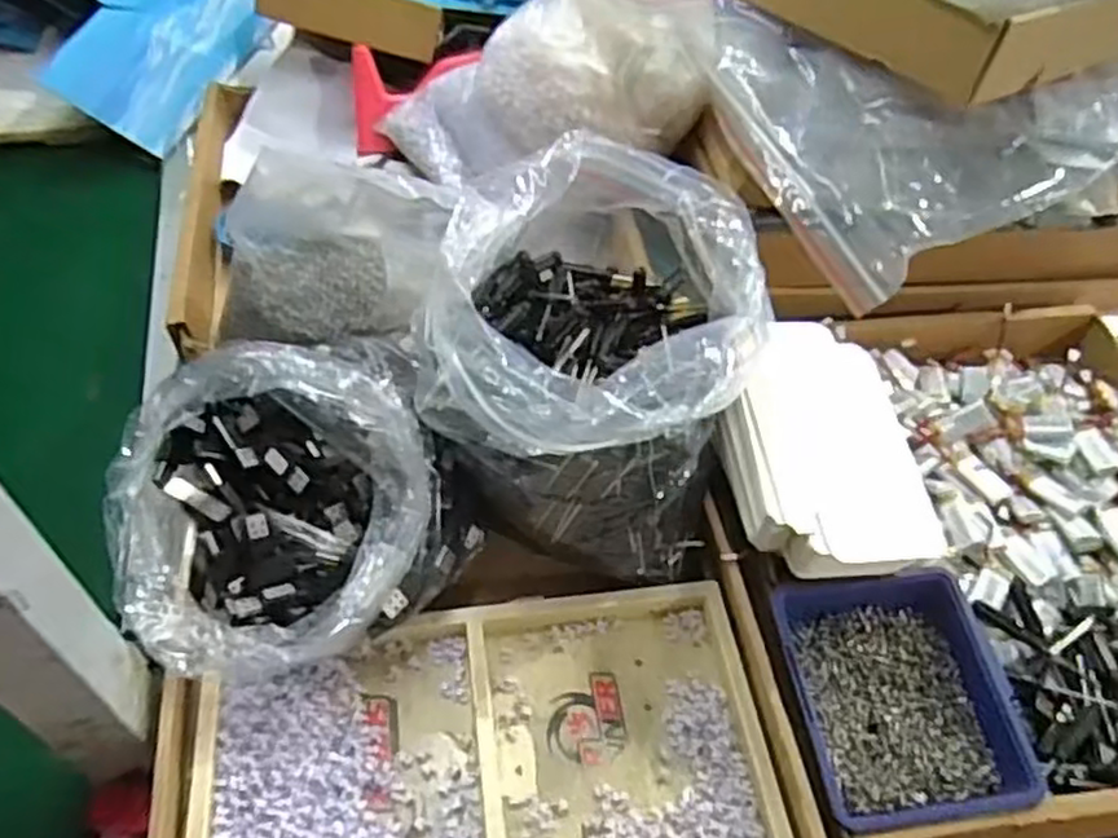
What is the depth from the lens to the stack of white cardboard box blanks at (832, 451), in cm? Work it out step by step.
Edges: (775, 322), (871, 575)
True size across the line of sight ≈ 16.9 cm
Size in the image = √((871 - 775)² + (575 - 322)²) = 271 px
Focal length ≈ 870 px
Depth = focal length · true size / size in the image = 870 · 16.9 / 271 = 54.3 cm
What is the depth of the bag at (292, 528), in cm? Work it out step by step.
Edges: (105, 531), (483, 531)
True size across the line of sight ≈ 23.5 cm
Size in the image = 483 - 105 = 378 px
Depth = focal length · true size / size in the image = 870 · 23.5 / 378 = 54.1 cm
